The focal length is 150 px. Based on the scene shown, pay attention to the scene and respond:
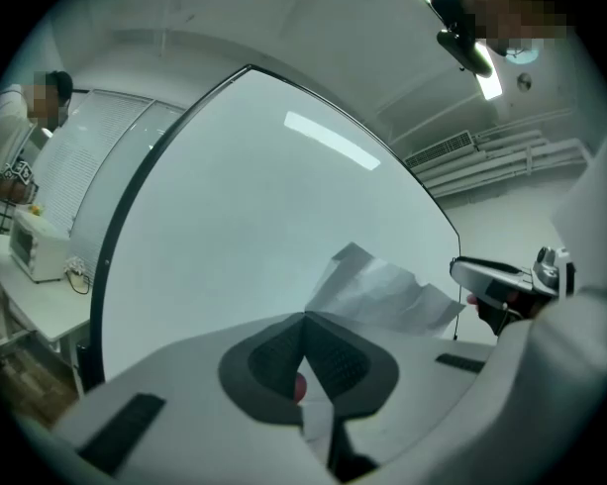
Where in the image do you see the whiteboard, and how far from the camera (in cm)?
(261,206), 18.2 cm

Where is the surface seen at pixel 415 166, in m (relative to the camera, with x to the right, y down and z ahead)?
(1.449, -0.974, 1.543)

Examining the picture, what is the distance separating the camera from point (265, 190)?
7.33 inches

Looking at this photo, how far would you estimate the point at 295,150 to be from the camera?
0.21 m

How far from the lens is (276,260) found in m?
0.18

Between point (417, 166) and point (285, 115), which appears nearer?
point (285, 115)

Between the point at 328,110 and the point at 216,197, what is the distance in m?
0.31

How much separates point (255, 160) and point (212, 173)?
0.06 meters

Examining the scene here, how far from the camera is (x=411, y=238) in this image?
1.062 ft

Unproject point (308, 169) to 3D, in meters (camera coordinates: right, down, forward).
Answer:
(0.008, -0.115, 0.221)

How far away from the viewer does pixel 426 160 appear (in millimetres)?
1397

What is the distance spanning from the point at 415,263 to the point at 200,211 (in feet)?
1.44

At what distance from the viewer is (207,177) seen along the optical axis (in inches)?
6.06

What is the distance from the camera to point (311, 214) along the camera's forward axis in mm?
212

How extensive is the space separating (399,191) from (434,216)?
0.23 metres

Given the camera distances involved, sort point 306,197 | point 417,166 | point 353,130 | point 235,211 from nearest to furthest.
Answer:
point 235,211
point 306,197
point 353,130
point 417,166

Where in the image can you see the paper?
(380, 289)

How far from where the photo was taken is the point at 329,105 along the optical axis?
0.892 feet

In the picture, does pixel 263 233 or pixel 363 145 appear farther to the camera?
pixel 363 145

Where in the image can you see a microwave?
[34, 246]
